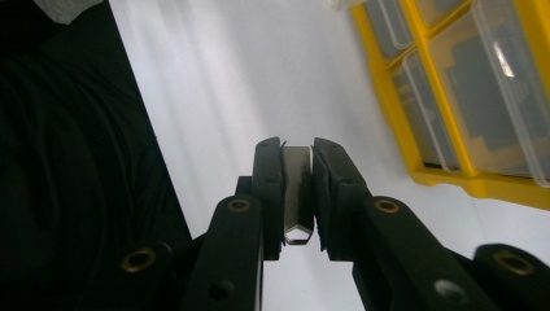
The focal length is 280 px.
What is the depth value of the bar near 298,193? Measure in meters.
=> 0.10m
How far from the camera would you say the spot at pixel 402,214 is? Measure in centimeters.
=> 7cm
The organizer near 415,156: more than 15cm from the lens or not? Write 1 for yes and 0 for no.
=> 1
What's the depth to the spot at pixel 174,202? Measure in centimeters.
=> 43cm
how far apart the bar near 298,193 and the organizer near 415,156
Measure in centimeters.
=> 27cm
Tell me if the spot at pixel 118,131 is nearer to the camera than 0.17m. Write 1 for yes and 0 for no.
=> 0
